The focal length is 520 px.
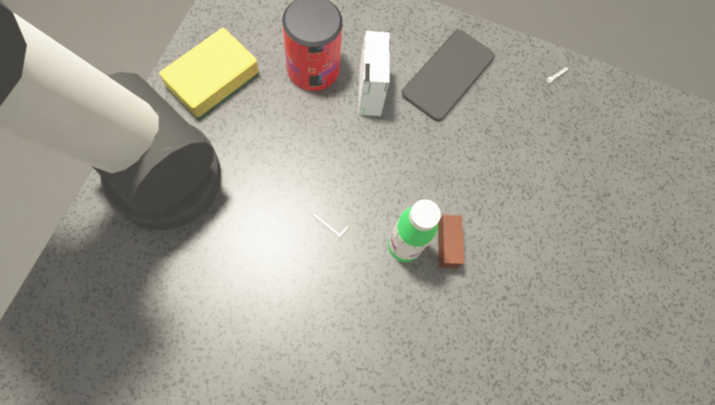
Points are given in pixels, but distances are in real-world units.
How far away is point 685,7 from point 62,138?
232.3 centimetres

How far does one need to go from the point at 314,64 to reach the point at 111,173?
277 millimetres

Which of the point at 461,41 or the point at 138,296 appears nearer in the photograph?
the point at 138,296

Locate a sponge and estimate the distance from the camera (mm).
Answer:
[210, 73], 677 mm

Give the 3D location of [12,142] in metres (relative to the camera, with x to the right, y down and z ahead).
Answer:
(-1.090, -0.190, 1.633)

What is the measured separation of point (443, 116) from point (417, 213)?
232 millimetres

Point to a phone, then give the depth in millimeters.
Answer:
[448, 75], 737 millimeters

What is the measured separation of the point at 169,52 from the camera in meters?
0.72

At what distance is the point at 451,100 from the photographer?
724 millimetres

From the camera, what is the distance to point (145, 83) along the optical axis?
56.6 centimetres

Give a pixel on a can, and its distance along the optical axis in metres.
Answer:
(312, 43), 0.619 metres

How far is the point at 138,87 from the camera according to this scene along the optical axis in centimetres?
54.8

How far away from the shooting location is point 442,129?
71.8cm

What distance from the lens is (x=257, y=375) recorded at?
59.6cm

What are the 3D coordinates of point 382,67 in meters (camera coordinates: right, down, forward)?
(0.031, -0.166, 0.640)

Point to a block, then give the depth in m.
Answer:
(450,241), 0.634 m

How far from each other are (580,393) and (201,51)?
642mm

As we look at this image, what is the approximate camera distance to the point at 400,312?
24.89 inches

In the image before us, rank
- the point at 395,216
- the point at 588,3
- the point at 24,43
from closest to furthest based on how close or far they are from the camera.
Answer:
the point at 24,43 < the point at 395,216 < the point at 588,3

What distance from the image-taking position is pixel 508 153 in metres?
0.71
